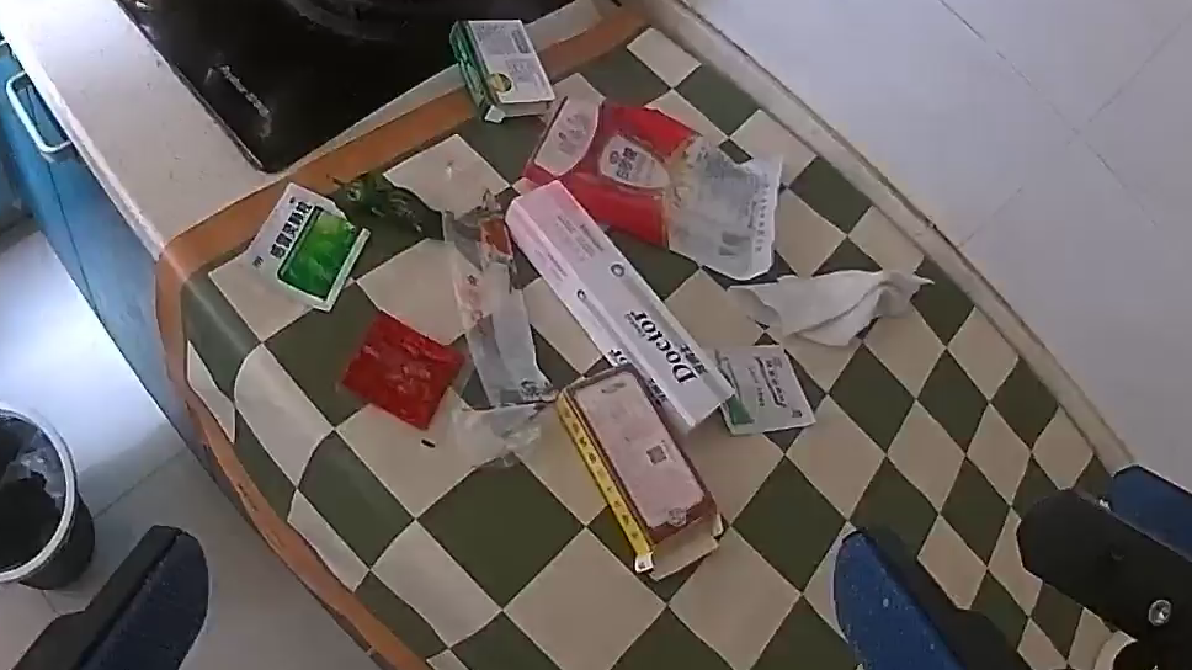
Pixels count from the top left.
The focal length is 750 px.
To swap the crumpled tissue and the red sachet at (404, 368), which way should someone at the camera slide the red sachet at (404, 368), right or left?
Right
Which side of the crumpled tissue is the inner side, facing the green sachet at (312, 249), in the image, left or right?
Left
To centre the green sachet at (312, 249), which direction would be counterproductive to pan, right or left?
Right
